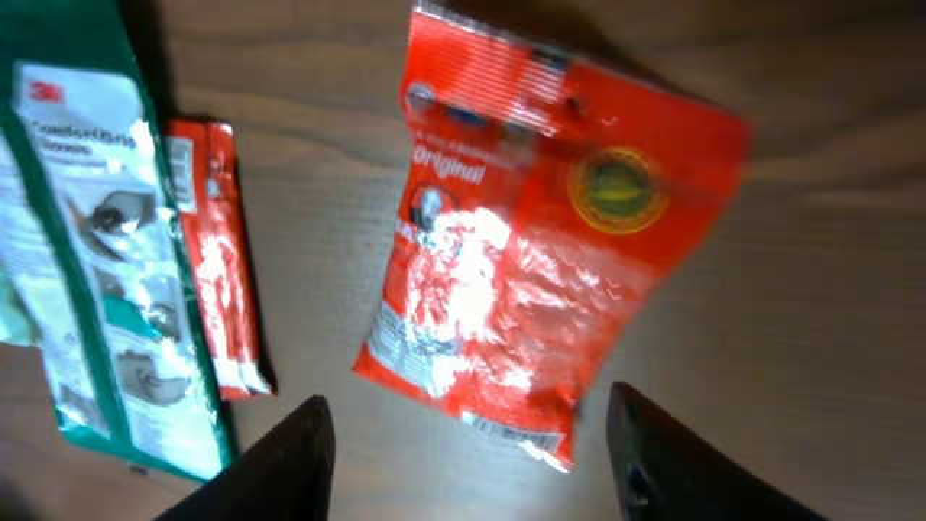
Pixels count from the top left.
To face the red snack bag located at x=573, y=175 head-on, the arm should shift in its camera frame up.
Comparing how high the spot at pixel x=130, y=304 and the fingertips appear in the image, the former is higher.
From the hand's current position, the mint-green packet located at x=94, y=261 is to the left.
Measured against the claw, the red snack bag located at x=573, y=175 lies right.
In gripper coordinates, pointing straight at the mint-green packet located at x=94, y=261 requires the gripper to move down.
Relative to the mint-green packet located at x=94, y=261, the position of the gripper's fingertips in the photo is lower.
